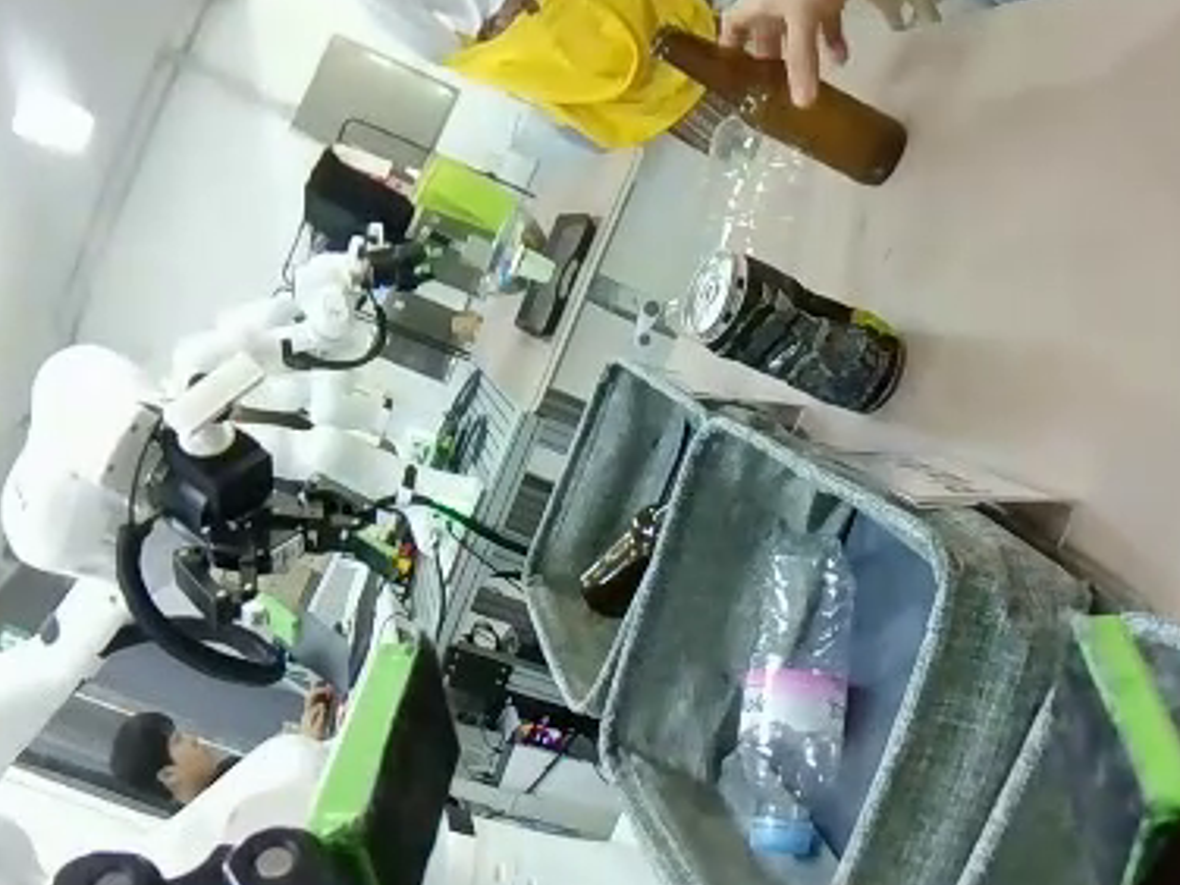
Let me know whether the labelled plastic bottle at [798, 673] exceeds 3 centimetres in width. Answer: Yes
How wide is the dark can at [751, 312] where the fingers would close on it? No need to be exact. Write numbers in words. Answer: Five centimetres
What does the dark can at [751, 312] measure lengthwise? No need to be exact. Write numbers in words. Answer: Fourteen centimetres
